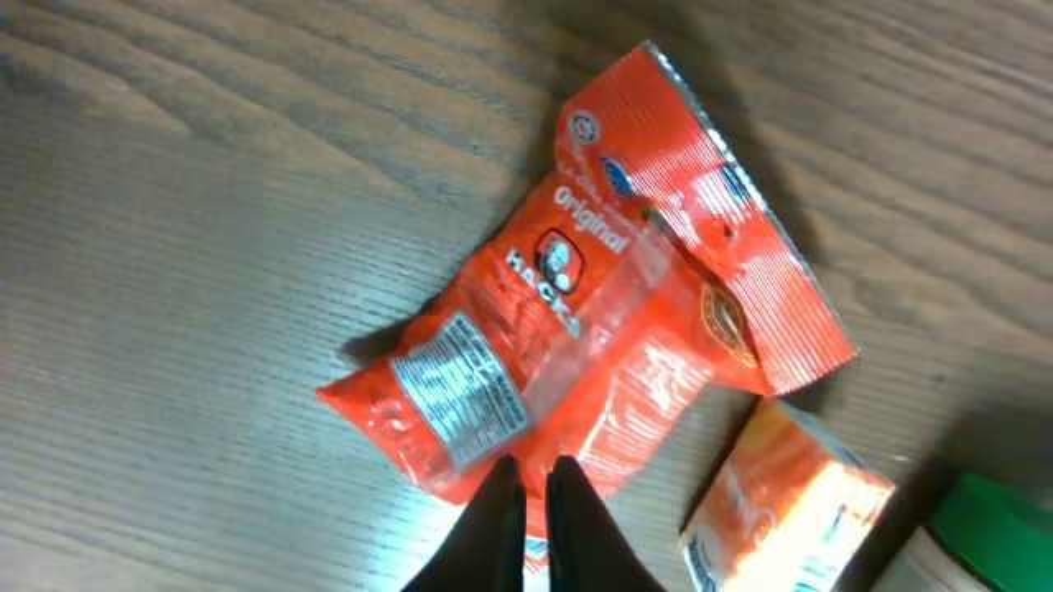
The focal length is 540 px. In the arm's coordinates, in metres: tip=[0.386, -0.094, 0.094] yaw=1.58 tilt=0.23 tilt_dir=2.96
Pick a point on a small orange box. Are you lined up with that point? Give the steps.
Small orange box: at (790, 500)
Spot straight below the gripper: (516, 343)
Gap right in the image: about 0.087 m
Gap up in the image: about -0.046 m
Image right, in the arm's axes = (cos(yaw), sin(yaw)) = (cos(1.58), sin(1.58)) = (-0.009, 1.000)
Image up, in the arm's axes = (-sin(yaw), cos(yaw)) = (-1.000, -0.009)
Move = gap right * image right + gap up * image up = 0.087 * (-0.009, 1.000) + (-0.046) * (-1.000, -0.009) = (0.045, 0.087) m
Target = tip + move = (0.386, -0.094) + (0.045, 0.087) = (0.431, -0.007) m
Length of the move = sqrt(0.045^2 + 0.087^2) = 0.098 m
Lined up (within 0.02 m)? 0.098 >= 0.02, so no
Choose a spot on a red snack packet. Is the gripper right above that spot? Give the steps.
Red snack packet: at (609, 331)
Spot straight below the gripper: (516, 343)
Gap right in the image: about 0.028 m
Gap up in the image: about 0.007 m
Image right, in the arm's axes = (cos(yaw), sin(yaw)) = (cos(1.58), sin(1.58)) = (-0.009, 1.000)
Image up, in the arm's axes = (-sin(yaw), cos(yaw)) = (-1.000, -0.009)
Move = gap right * image right + gap up * image up = 0.028 * (-0.009, 1.000) + 0.007 * (-1.000, -0.009) = (-0.007, 0.028) m
Target = tip + move = (0.386, -0.094) + (-0.007, 0.028) = (0.379, -0.066) m
Length of the move = sqrt((-0.007)^2 + 0.028^2) = 0.029 m
Lined up (within 0.02 m)? 0.029 >= 0.02, so no
